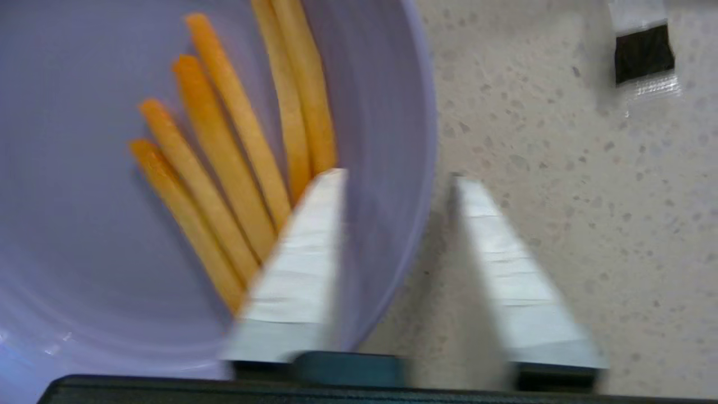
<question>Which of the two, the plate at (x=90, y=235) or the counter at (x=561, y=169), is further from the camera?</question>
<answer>The plate.</answer>
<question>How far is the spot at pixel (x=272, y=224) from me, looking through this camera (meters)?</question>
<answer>0.130 m.</answer>
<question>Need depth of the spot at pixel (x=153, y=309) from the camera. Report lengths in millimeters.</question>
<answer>154 mm.</answer>
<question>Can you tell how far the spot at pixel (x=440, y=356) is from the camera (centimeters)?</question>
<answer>13.9 cm.</answer>
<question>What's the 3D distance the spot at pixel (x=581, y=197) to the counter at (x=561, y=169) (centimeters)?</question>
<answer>1.3 cm.</answer>
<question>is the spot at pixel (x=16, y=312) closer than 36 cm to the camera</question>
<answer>Yes.</answer>
